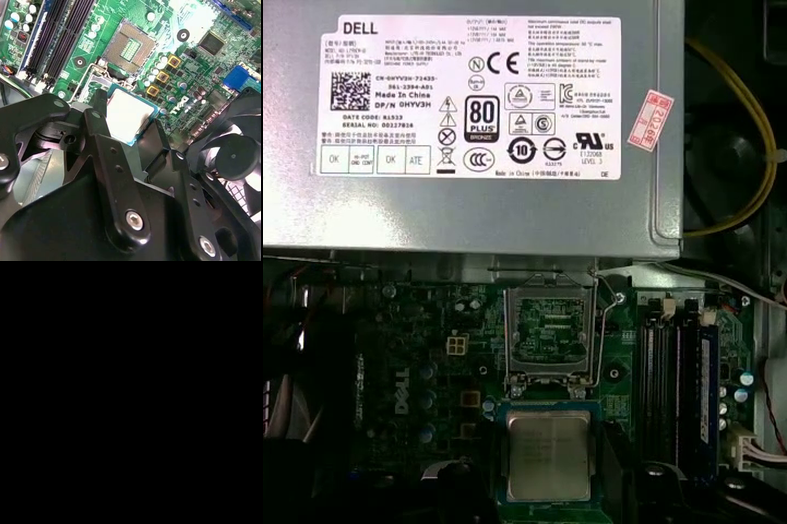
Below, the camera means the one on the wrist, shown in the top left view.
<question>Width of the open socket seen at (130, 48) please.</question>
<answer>About 40 millimeters.</answer>
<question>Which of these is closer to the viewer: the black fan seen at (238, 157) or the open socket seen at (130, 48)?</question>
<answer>The black fan.</answer>
